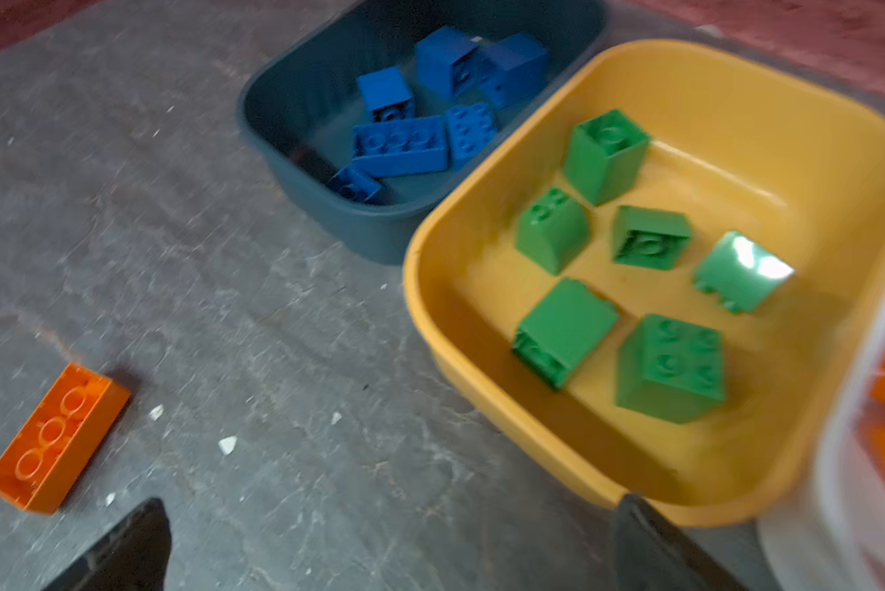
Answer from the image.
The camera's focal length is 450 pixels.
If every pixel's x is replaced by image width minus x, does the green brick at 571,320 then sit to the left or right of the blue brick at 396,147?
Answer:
Left
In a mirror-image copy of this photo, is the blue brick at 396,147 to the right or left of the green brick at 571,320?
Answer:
Right
